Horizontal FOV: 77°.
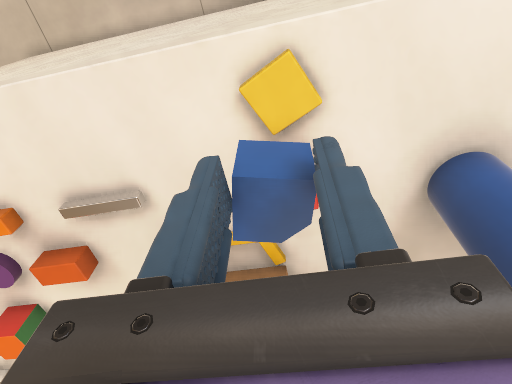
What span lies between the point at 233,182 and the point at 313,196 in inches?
1.52

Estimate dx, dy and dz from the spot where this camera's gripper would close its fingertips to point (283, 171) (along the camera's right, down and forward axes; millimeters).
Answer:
(6, -1, 1)

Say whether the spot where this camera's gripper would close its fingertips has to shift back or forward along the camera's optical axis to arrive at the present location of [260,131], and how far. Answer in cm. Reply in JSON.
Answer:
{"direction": "forward", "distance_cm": 13.7}

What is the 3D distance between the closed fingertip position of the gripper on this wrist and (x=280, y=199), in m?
0.014

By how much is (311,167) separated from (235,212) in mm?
44

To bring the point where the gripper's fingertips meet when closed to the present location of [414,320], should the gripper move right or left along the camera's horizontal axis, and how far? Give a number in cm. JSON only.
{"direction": "right", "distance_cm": 2.0}

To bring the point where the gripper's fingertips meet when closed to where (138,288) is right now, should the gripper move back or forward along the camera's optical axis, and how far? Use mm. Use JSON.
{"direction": "back", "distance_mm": 68}

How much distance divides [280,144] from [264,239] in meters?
0.053

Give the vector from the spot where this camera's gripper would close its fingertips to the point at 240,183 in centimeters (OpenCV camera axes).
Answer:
(-1.4, 0.5, -0.3)

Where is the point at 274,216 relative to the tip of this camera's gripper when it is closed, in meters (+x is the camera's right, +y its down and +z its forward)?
(0.003, 0.022, 0.008)

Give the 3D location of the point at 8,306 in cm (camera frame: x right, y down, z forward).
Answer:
(-35.0, 16.2, 45.3)

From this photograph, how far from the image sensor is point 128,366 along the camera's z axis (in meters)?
0.058

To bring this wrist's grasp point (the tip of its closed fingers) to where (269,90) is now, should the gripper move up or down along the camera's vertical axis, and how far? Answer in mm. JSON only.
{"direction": "up", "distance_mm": 72}

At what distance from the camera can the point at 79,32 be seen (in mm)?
971

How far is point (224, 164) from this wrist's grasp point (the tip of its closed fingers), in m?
0.163

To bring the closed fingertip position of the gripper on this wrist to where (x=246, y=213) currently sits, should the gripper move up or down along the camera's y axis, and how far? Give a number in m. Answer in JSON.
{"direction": "down", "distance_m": 0.020}

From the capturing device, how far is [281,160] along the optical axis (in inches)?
6.41

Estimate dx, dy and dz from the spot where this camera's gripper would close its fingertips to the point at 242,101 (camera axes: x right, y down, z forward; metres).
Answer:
(-0.018, -0.068, 0.122)

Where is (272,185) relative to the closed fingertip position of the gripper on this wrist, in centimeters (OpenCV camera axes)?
(0.1, 0.6, -0.3)

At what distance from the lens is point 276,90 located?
25.7cm
